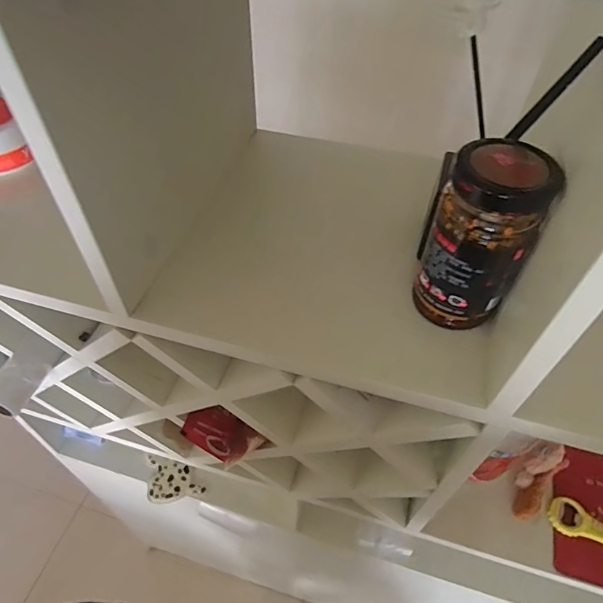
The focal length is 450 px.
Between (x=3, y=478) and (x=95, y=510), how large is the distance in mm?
328

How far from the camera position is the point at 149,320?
385mm

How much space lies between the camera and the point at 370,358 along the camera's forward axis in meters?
0.532

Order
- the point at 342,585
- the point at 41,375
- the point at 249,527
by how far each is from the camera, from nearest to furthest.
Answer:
the point at 41,375
the point at 249,527
the point at 342,585

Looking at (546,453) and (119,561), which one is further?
(119,561)

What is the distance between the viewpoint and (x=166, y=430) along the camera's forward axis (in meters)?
0.571

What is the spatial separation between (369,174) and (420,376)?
0.241 m

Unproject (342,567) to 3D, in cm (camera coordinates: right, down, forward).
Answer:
(9.5, 61.0, 100.1)

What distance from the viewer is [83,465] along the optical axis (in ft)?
2.966

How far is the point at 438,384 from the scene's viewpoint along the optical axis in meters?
0.546

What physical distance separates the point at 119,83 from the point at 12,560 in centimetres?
159.0

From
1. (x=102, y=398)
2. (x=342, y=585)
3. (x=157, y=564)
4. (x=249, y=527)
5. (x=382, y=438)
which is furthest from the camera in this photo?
(x=157, y=564)

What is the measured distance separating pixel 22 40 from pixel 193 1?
19.3 cm

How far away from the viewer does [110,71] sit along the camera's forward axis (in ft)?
1.044

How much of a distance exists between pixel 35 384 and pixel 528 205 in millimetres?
470

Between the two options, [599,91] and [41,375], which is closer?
[599,91]

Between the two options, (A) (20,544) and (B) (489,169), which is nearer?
(B) (489,169)

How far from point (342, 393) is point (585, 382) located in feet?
0.972

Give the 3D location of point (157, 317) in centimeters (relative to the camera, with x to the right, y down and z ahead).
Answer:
(-12.5, 1.5, 39.0)

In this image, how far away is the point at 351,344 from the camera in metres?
0.522

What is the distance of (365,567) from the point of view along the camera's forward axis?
3.235 ft

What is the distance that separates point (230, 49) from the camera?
0.431 metres

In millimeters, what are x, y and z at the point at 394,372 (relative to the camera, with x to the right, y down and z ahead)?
(111, 86, 539)
